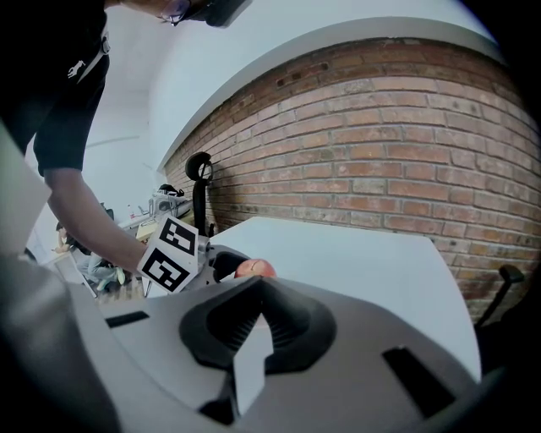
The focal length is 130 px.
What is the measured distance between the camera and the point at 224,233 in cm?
55.7

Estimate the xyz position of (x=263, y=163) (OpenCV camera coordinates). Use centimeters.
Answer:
(-3.5, -24.7, 58.0)

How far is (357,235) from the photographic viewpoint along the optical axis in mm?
378

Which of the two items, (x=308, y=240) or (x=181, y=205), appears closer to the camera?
(x=308, y=240)

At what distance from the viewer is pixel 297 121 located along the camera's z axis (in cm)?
42.3

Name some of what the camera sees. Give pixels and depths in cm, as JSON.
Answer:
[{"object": "brick wall", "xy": [381, 152], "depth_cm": 30.0}, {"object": "white table", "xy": [356, 253], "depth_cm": 30.1}]

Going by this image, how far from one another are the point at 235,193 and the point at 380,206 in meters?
0.73

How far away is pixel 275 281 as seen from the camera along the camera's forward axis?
9.4cm

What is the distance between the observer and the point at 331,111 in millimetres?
342

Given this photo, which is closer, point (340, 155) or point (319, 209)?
point (340, 155)

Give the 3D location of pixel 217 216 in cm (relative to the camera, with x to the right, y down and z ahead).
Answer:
(-42.6, 0.3, 98.2)

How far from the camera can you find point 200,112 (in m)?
0.57

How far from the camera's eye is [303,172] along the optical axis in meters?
0.48

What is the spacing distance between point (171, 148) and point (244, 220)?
41.46 inches

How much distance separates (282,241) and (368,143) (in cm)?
43.5

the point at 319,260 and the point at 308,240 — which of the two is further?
the point at 308,240

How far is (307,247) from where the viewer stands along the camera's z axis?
37.6 cm

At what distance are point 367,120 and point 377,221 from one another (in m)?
0.34
